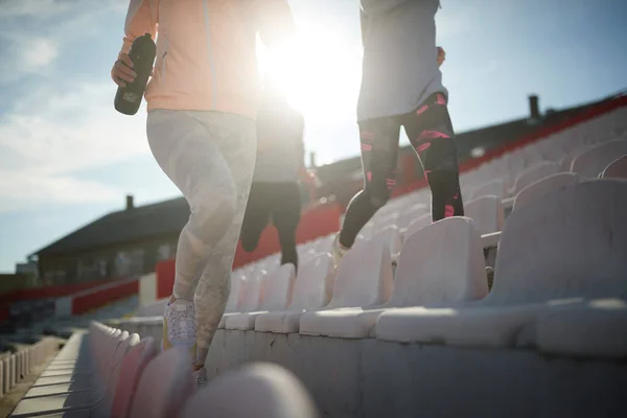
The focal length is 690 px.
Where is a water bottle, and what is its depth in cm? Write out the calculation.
Location: (142, 72)
Opposite edges: (124, 114), (149, 33)
Apparent span = √((149 - 124)² + (114 - 33)²) = 85 px
Real span ≈ 25.1 cm
Depth = focal length × real span / apparent span = 690 × 25.1 / 85 = 203.8 cm
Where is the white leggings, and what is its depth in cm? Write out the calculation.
Location: (208, 198)
Opposite edges: (204, 112), (204, 356)
Apparent span = 356 - 112 = 244 px
Real span ≈ 72.4 cm
Depth = focal length × real span / apparent span = 690 × 72.4 / 244 = 204.7 cm
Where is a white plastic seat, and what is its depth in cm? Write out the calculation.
Location: (422, 277)
Opposite edges: (316, 333), (481, 244)
Apparent span = √((481 - 316)² + (333 - 244)²) = 187 px
Real span ≈ 45.6 cm
Depth = focal length × real span / apparent span = 690 × 45.6 / 187 = 168.3 cm
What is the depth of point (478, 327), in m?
1.284
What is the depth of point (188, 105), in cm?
207.2
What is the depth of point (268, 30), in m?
2.253
